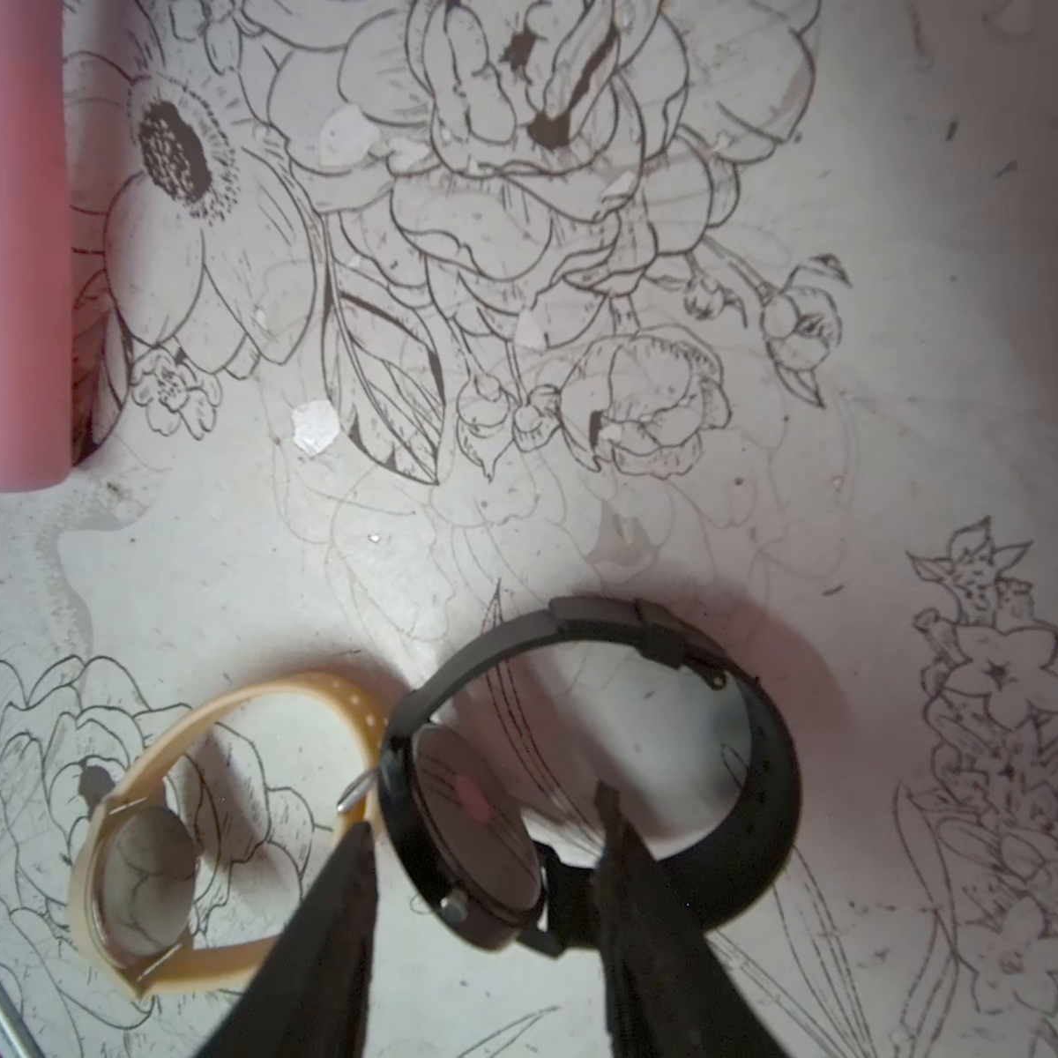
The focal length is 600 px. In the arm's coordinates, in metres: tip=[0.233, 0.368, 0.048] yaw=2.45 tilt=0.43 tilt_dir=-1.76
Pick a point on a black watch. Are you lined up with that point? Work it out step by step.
Black watch: pixel (487, 875)
Going straight down, the gripper lands at: (527, 745)
Offset right in the image ≈ -0.001 m
Offset up in the image ≈ -0.008 m
Image right, in the arm's axes = (cos(yaw), sin(yaw)) = (cos(2.45), sin(2.45)) = (-0.770, 0.638)
Image up, in the arm's axes = (-sin(yaw), cos(yaw)) = (-0.638, -0.770)
Move = offset right × image right + offset up × image up = -0.001 × (-0.770, 0.638) + (-0.008) × (-0.638, -0.770) = (0.006, 0.006) m
New position = tip + move = (0.233, 0.368) + (0.006, 0.006) = (0.239, 0.374) m
Distance to move = √(0.006² + 0.006²) = 0.008 m
Lined up (within 0.02 m)? 0.008 < 0.02, so yes
